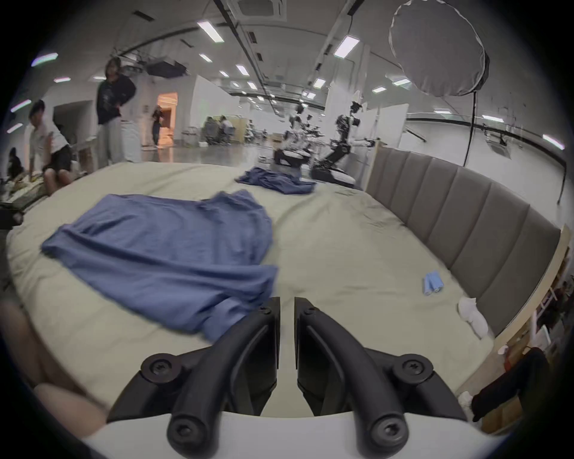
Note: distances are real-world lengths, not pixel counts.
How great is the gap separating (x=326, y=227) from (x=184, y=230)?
1.284ft

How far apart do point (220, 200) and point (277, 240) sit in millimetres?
202

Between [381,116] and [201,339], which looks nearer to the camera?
[201,339]

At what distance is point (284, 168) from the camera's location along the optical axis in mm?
3782

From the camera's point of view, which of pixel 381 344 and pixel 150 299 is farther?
pixel 381 344

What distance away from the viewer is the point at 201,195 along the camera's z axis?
544 millimetres

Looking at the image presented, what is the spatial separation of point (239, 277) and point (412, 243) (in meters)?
0.615

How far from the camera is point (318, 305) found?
0.856 feet

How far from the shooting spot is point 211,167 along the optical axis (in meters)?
0.918

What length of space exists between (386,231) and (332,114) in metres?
6.157

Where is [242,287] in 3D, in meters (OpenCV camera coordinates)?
(-0.065, 0.083, 0.234)

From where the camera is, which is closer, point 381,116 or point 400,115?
point 400,115

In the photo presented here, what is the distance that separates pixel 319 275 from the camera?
0.326 m

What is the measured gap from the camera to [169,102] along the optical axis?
472.8 cm

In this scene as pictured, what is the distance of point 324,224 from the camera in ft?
1.718

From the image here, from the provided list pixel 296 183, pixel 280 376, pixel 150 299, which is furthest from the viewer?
pixel 296 183

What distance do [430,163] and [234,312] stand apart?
0.861 m

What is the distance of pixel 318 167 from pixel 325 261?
249.3 cm

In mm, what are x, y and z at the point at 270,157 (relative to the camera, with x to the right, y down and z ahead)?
(-456, -2037, 4465)

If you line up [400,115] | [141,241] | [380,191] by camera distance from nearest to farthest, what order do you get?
1. [141,241]
2. [380,191]
3. [400,115]

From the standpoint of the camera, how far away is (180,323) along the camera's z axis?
0.167 metres

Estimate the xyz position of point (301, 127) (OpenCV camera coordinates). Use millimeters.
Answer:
(361, -2505, 3671)

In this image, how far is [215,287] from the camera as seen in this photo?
0.231 meters
